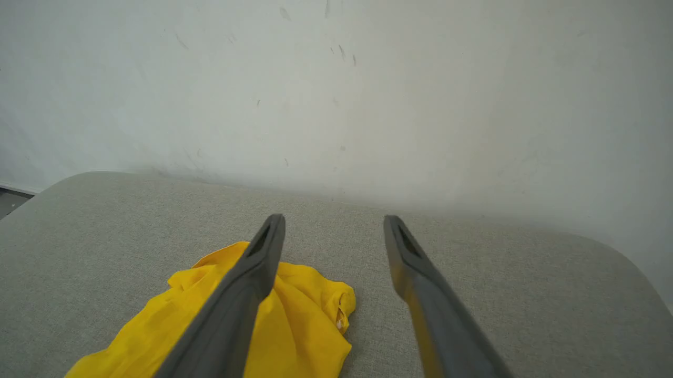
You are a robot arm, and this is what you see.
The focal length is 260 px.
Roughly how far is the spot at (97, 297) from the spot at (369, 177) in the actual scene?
approx. 43.5 centimetres
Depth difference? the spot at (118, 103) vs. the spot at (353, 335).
approx. 31.9 centimetres
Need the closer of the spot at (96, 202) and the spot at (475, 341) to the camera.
the spot at (475, 341)
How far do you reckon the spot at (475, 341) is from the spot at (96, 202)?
approx. 62.4 centimetres
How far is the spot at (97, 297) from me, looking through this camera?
approx. 30.3 centimetres
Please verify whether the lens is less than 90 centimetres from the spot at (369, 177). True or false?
true
